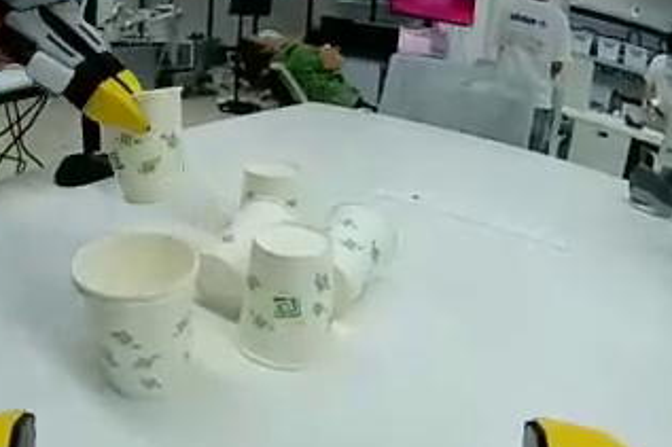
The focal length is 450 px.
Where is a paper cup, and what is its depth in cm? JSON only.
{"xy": [223, 265], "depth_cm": 33.2}
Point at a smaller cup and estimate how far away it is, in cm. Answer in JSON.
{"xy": [266, 181], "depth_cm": 41.0}
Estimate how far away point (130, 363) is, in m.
0.23
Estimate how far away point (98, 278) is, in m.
0.24
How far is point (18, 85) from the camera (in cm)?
53.1
